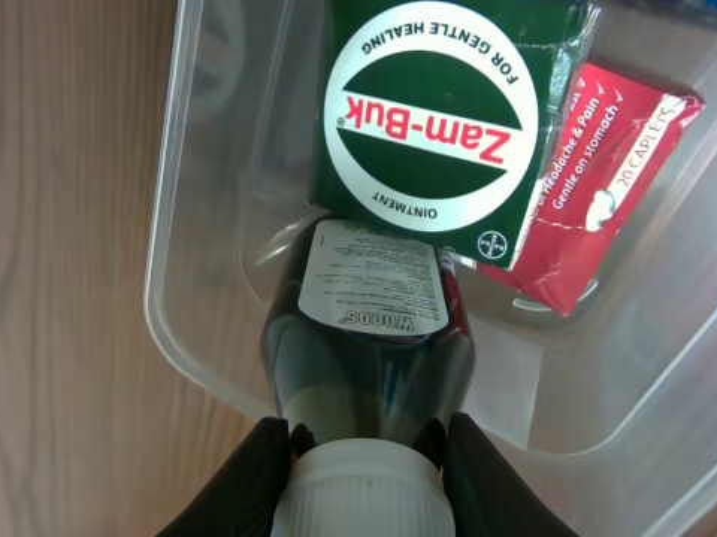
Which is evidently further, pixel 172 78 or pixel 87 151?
pixel 87 151

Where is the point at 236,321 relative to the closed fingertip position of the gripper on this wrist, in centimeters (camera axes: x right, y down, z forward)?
(-6.1, -0.7, 15.5)

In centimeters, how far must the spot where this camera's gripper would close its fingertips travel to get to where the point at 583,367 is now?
13.2

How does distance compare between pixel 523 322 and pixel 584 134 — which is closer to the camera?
pixel 584 134

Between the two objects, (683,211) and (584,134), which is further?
(683,211)

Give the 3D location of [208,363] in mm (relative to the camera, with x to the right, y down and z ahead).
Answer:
(-84, 53, 269)

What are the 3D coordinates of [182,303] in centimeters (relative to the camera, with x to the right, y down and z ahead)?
(-9.5, 1.9, 26.0)

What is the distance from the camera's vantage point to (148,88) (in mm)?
224

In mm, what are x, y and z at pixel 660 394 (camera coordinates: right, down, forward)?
(115, 48, 184)

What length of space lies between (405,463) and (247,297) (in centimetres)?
17.7

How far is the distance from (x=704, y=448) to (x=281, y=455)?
0.18 metres

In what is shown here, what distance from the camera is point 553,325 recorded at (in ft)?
0.62

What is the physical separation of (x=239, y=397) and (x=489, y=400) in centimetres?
13.7

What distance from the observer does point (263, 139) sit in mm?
208

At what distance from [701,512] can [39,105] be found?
14.23 inches

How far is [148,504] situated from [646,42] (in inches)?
15.30

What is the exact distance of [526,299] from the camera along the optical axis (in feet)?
0.62

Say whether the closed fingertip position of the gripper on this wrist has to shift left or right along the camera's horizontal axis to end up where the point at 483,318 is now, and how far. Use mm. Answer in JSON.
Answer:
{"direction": "right", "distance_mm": 53}

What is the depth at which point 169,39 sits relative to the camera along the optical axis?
211 millimetres

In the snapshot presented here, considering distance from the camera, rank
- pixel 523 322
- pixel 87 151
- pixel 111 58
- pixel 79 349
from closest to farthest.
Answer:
pixel 523 322, pixel 111 58, pixel 87 151, pixel 79 349

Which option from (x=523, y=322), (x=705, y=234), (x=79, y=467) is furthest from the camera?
(x=79, y=467)

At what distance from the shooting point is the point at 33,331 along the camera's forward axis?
1.062 ft

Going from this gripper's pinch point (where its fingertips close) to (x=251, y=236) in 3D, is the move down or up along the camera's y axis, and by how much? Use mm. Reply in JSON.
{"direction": "up", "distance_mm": 49}

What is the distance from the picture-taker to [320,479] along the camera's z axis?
7.4cm

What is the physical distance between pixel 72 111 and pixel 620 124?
0.820 ft

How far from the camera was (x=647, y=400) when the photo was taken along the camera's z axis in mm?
186

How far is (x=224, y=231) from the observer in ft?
0.75
